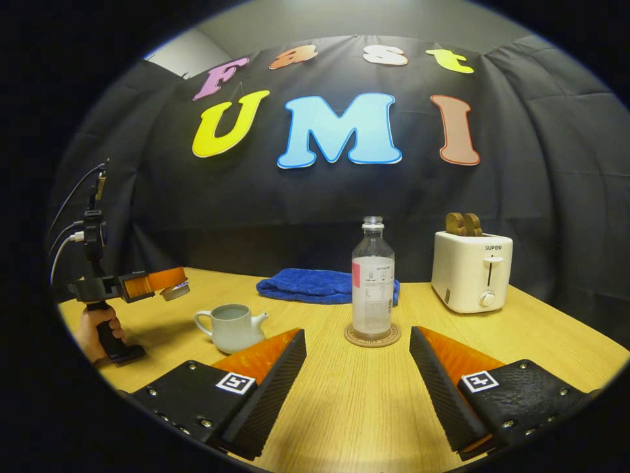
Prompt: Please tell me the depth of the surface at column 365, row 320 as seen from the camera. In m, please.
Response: The camera sees the surface at column 365, row 320 at a depth of 0.252 m.

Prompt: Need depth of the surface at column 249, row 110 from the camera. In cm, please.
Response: In camera coordinates, the surface at column 249, row 110 has a depth of 59.2 cm.

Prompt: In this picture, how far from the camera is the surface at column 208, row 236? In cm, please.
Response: The surface at column 208, row 236 appears at a camera distance of 67.3 cm.

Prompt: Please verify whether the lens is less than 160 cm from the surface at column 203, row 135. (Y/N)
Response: Y.

